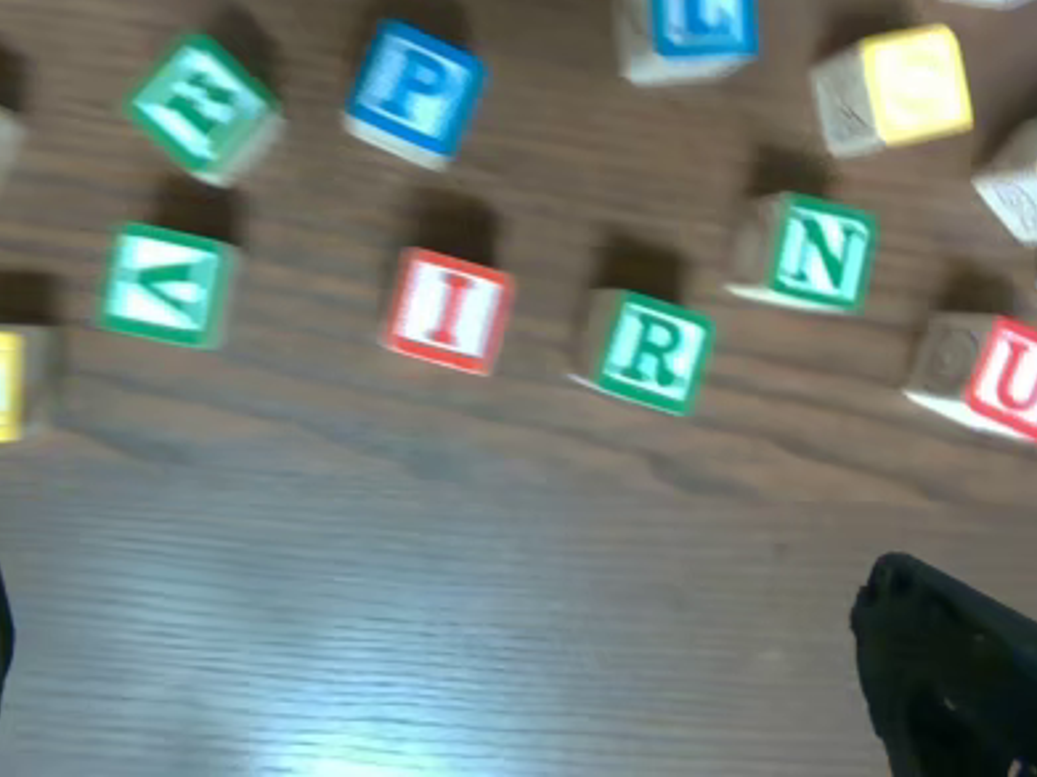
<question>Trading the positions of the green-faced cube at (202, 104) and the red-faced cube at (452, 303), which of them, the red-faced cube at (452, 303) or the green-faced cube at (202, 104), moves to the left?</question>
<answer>The red-faced cube</answer>
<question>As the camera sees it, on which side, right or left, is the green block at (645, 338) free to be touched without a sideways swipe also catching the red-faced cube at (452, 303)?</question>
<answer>Right</answer>
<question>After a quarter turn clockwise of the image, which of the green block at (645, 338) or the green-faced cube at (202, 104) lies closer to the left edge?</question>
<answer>The green block</answer>
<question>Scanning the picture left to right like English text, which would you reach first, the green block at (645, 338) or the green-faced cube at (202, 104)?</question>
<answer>The green-faced cube</answer>
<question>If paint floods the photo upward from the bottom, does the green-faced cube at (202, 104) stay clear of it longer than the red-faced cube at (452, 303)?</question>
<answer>Yes</answer>
